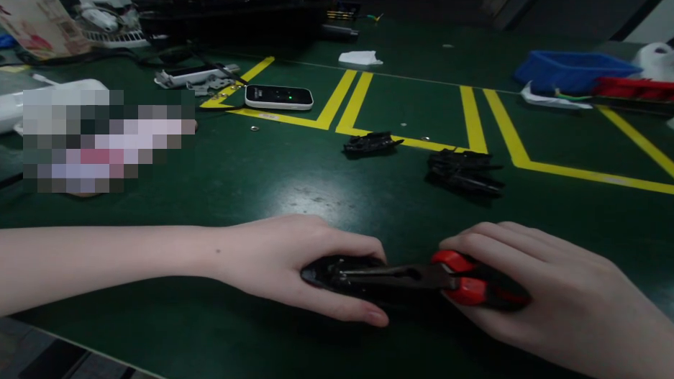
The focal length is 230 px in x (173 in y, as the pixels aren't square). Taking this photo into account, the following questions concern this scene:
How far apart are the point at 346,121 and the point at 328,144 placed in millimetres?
75

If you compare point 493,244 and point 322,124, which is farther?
point 322,124

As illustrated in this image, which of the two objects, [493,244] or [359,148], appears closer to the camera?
[493,244]

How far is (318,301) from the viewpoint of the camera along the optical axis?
128 mm

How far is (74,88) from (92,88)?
0.02m

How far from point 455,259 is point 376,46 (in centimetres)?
68.4

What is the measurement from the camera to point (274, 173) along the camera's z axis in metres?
0.24

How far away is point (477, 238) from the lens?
6.39 inches

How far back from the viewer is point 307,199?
22.7cm

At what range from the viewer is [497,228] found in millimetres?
177

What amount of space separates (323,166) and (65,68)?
0.54 metres

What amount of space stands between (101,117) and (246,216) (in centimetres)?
33.2

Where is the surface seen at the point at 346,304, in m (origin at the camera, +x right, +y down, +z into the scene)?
(0.004, 0.084, 0.129)

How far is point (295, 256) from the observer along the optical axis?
133 millimetres

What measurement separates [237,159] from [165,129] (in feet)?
0.36

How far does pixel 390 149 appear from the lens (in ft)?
1.00

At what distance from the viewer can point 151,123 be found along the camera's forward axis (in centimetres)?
24.0

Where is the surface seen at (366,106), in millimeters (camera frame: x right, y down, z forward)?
(43, -173, 387)

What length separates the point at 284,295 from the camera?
129 mm

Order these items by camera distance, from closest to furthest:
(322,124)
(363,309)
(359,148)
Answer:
(363,309)
(359,148)
(322,124)

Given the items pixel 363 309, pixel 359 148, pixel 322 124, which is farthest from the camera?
pixel 322 124

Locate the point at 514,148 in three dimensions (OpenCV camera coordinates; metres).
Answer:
(0.221, -0.070, 0.360)

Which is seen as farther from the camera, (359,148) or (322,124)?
(322,124)
